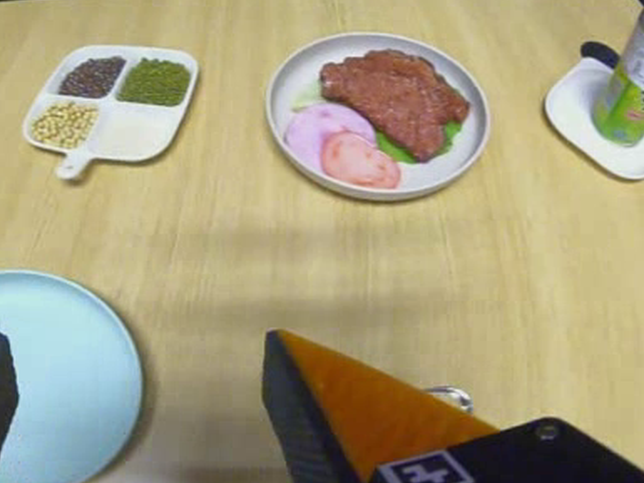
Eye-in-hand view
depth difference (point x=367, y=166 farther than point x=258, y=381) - 82 millimetres
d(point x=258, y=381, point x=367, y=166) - 210 millimetres
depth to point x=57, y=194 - 437 millimetres
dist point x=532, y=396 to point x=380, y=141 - 275 millimetres
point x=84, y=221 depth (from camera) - 425 millimetres
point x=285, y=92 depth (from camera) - 489 millimetres
